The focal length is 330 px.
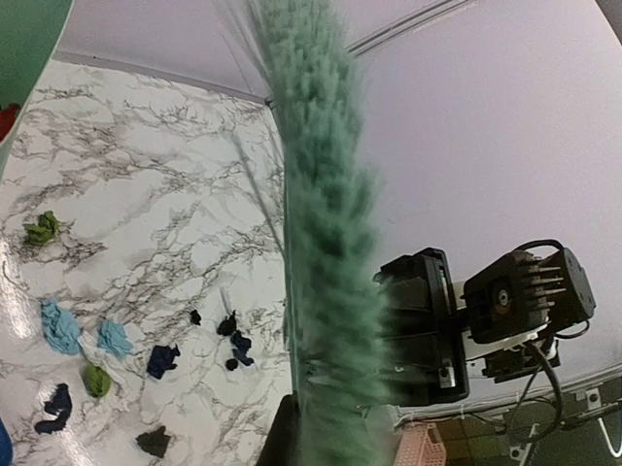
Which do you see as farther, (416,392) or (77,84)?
(77,84)

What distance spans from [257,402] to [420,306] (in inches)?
15.91

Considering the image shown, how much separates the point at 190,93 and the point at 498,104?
0.691m

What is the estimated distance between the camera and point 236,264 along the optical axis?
0.567 metres

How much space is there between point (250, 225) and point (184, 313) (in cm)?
24.3

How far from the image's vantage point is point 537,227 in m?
0.647

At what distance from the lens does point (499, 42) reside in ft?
2.005

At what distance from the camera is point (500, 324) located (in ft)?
0.442

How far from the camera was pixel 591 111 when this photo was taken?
0.536 m

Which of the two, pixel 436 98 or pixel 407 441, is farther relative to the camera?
pixel 407 441

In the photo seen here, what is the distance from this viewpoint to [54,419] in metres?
0.234

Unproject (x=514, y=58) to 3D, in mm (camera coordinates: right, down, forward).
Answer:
(470, -431, 602)

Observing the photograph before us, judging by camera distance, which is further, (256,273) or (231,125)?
(231,125)

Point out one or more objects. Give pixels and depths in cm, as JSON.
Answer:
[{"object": "scraps", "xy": [161, 360], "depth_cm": 36.6}]

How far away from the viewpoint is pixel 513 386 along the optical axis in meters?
0.715

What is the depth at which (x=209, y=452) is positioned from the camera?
37.6 centimetres

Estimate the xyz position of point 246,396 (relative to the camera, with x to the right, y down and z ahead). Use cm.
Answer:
(-11.3, 25.0, 47.4)

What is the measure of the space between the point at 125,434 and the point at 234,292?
0.965ft
